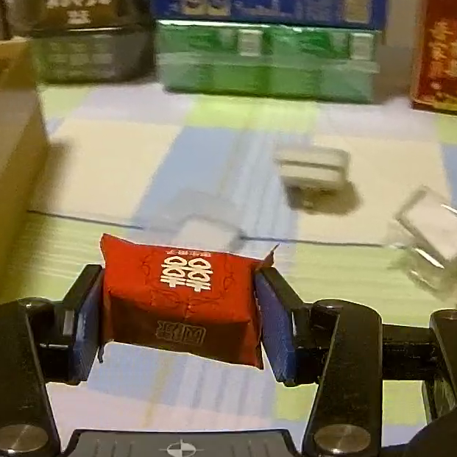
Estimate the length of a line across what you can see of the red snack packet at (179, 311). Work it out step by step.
True size ~ 2.6 cm
Edges: (174, 352), (189, 250)
Size in pixels = sqrt((189 - 174)**2 + (352 - 250)**2) = 103 px
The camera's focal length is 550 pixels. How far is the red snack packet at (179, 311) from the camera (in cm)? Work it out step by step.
Distance = focal length * true size / size in pixels = 550 * 2.6 / 103 = 13.9 cm
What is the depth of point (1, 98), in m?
0.44
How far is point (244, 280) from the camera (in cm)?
13.4
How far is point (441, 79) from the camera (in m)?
0.58
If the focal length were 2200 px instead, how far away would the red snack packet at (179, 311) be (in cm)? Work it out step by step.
Distance = focal length * true size / size in pixels = 2200 * 2.6 / 103 = 55.5 cm
